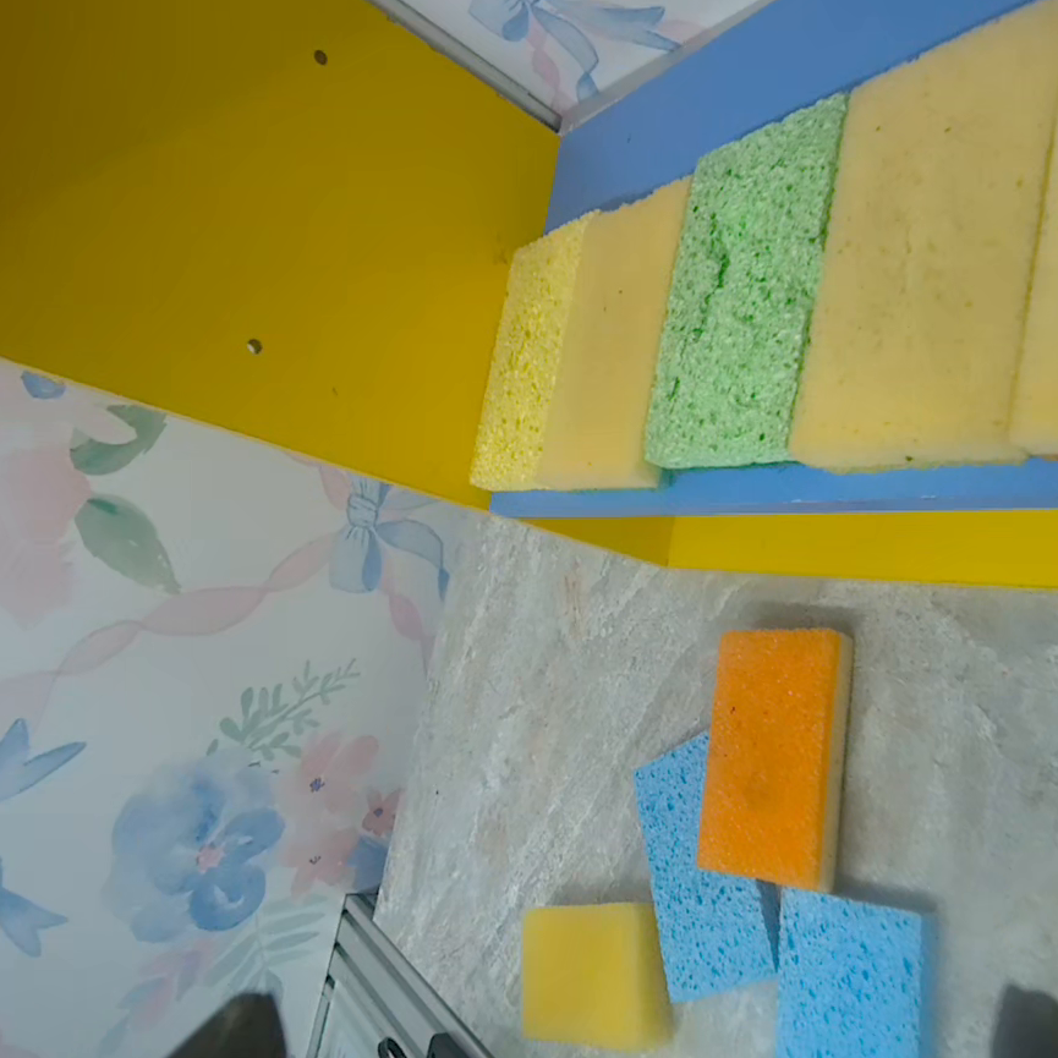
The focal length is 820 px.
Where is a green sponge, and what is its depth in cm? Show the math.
Position in the image: (760, 184)
Edge pixels: (714, 465), (772, 124)
Size in the image = √((772 − 714)² + (465 − 124)²) = 346 px
Real size ≈ 11.8 cm
Distance from the camera = focal length × real size / size in the image = 820 × 11.8 / 346 = 28.0 cm
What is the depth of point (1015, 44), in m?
0.22
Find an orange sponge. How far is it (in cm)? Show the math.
Position in the image: (777, 739)
Edge pixels: (710, 748), (841, 761)
Size in the image = √((841 − 710)² + (761 − 748)²) = 132 px
Real size ≈ 6.9 cm
Distance from the camera = focal length × real size / size in the image = 820 × 6.9 / 132 = 42.9 cm
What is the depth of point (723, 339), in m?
0.29
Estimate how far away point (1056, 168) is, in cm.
20.4
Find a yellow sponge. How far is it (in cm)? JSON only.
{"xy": [590, 948], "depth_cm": 48.2}
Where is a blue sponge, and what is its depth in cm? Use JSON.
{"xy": [850, 1054], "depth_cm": 36.2}
